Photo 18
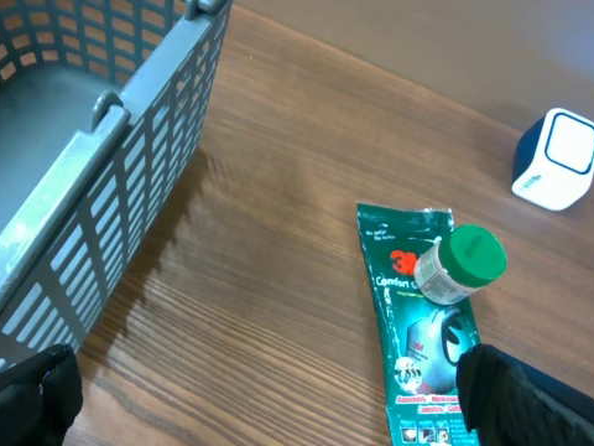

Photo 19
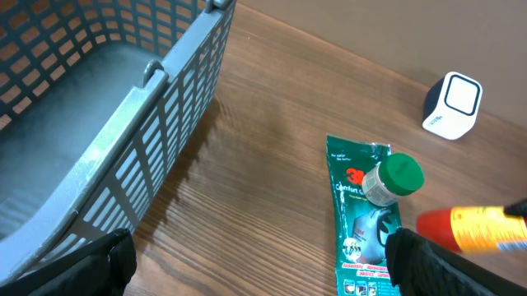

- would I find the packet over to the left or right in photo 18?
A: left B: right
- B: right
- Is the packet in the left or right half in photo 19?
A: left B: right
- B: right
